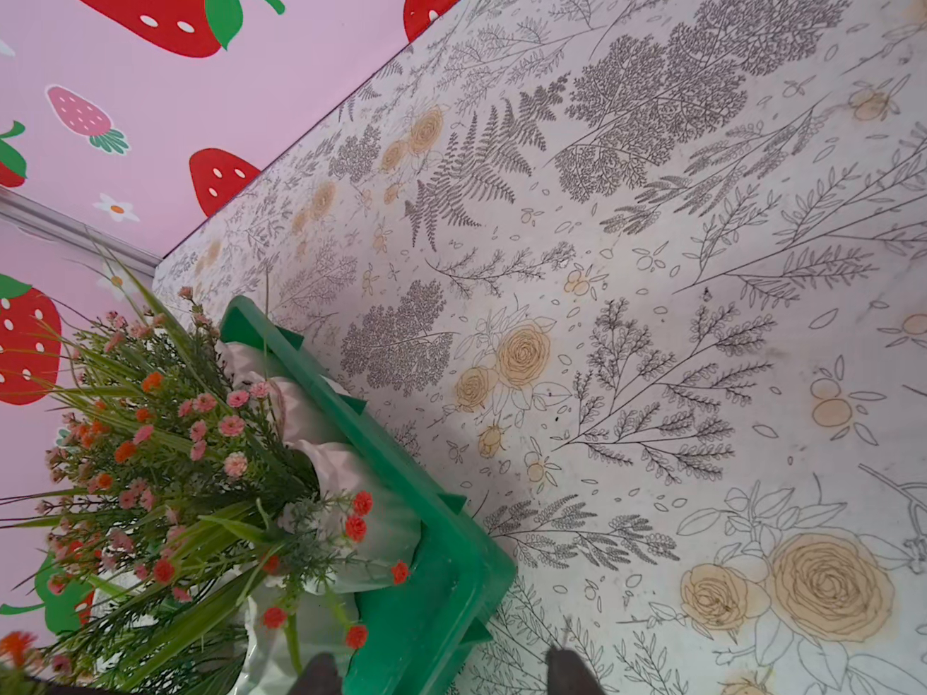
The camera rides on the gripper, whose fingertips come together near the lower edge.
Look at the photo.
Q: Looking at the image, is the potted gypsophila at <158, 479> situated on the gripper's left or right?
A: left
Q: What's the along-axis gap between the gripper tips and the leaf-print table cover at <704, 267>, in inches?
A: 7.5 in
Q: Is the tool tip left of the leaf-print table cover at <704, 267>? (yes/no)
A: yes
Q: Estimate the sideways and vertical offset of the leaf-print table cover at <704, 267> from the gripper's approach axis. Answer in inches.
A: right by 5.3 in, then up by 1.6 in
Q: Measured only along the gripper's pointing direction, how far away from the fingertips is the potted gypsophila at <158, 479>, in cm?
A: 10.8 cm
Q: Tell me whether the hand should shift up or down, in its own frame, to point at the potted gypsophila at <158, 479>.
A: down
